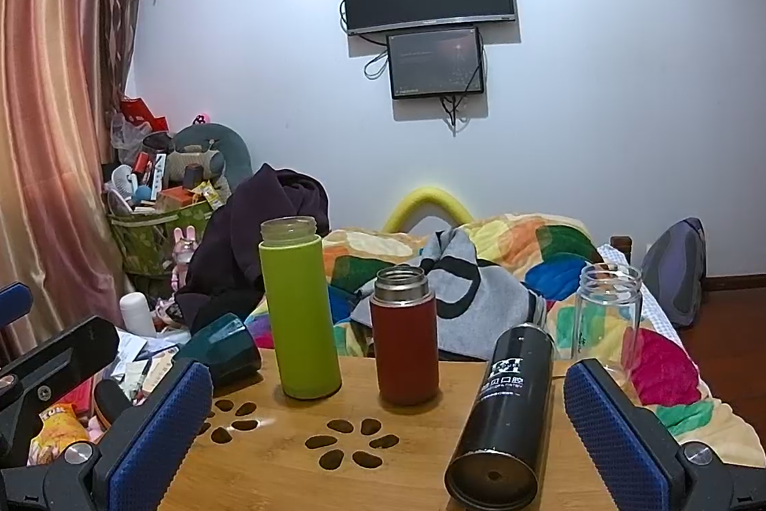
If the red flask at (404, 336) were packed so it is in the same image column as the dark teal cup, would that mean pushing it right?

no

Seen from the camera, which direction should I sweep my arm to get from the black flask at (503, 421) over to the green bottle at (300, 308): left or right?

left

If the dark teal cup slid into the black flask at (503, 421), which way would the black flask at (503, 421) get knocked from the camera's view, left or right?

right

